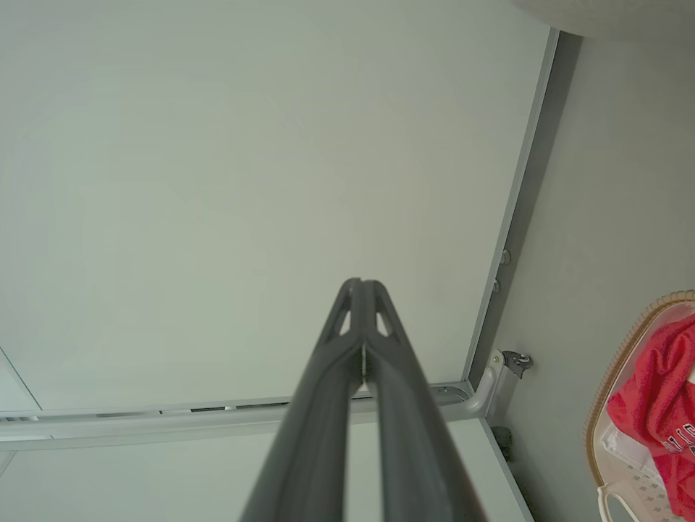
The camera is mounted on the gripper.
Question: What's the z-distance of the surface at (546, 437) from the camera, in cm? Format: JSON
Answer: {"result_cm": 76.1}

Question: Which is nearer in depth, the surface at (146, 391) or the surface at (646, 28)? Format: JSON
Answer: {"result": "surface at (646, 28)"}

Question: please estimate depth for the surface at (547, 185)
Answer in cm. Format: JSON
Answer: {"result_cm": 73.3}

